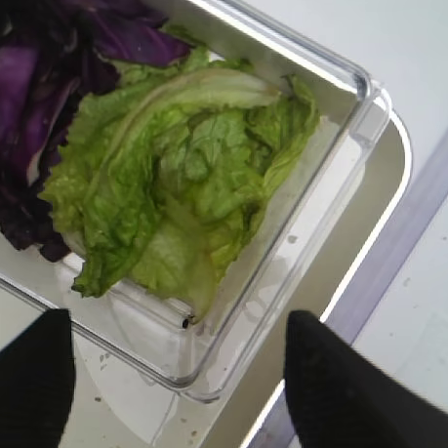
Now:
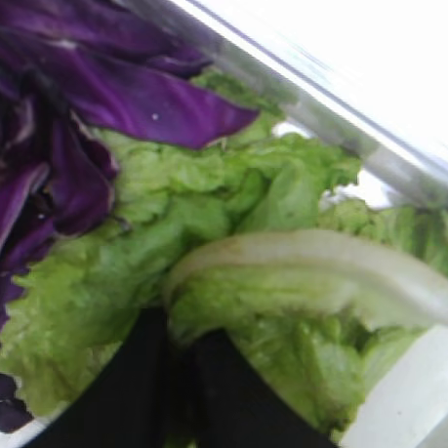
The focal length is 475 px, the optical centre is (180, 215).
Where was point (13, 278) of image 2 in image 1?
[58, 148]
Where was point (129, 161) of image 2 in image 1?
[125, 75]
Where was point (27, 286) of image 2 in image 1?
[67, 150]
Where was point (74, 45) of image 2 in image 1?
[95, 9]
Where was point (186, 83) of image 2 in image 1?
[156, 30]
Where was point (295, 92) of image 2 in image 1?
[211, 25]
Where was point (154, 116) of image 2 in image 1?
[139, 48]
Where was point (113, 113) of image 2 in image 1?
[116, 48]
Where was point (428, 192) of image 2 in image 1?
[283, 72]
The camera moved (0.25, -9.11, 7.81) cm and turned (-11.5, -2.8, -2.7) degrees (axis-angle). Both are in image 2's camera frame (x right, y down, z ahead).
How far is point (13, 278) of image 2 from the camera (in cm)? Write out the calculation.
Match in image 1: (58, 148)
Lens distortion: small
With the camera's turn undone = (58, 148) rotated by (11.5, 2.8, 2.7) degrees = (83, 42)
Disparity in y = 42 - 278 = -236 px
Pixels from centre = 42 - 215 = -173 px
Depth = (focal length * move down - pixels from centre * move ahead) / disparity = (475 * (-9.11) - (-173) * 7.81) / (-236) = (-4327.25 - (-1351.13)) / (-236) = -2976.12 / (-236) = 12.6 cm
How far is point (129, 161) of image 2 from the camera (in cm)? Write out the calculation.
Match in image 1: (125, 75)
Lens distortion: small
With the camera's turn undone = (125, 75) rotated by (11.5, 2.8, 2.7) degrees = (154, -38)
Disparity in y = -38 - 161 = -199 px
Pixels from centre = -38 - 215 = -253 px
Depth = (focal length * move down - pixels from centre * move ahead) / disparity = (475 * (-9.11) - (-253) * 7.81) / (-199) = (-4327.25 - (-1975.93)) / (-199) = -2351.32 / (-199) = 11.8 cm
